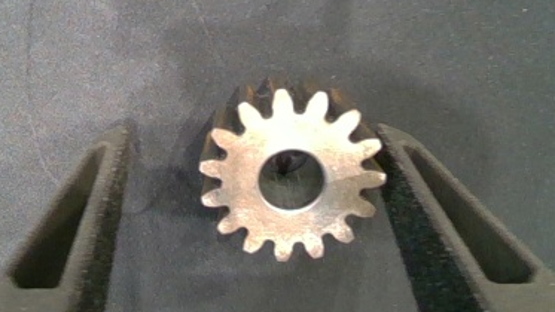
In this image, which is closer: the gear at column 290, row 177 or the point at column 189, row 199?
gear at column 290, row 177
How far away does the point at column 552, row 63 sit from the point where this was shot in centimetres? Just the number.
13.6
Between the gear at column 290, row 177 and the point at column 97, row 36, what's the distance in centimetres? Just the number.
6.4
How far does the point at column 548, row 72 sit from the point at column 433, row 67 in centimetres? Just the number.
2.9
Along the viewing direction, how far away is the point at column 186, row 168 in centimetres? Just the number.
13.9
